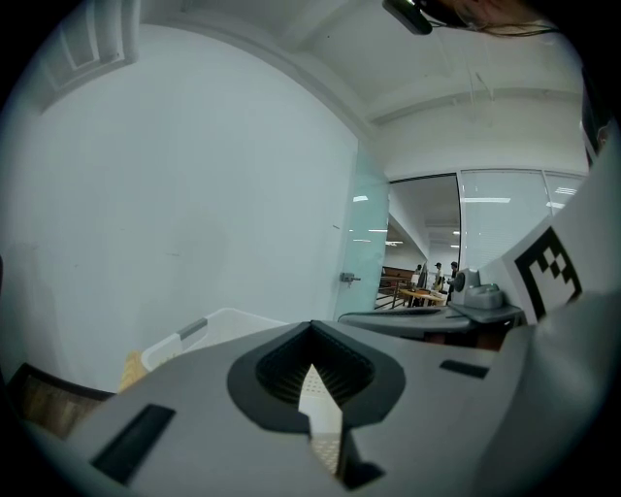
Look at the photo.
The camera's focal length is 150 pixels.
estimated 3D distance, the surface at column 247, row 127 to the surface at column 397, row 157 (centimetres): 215
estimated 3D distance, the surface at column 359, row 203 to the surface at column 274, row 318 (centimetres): 131
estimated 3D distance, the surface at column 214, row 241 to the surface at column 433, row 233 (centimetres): 541
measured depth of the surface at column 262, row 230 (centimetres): 83
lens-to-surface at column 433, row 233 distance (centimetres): 384
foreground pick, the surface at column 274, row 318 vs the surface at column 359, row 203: surface at column 274, row 318
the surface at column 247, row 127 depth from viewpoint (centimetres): 70
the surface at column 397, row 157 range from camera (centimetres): 184
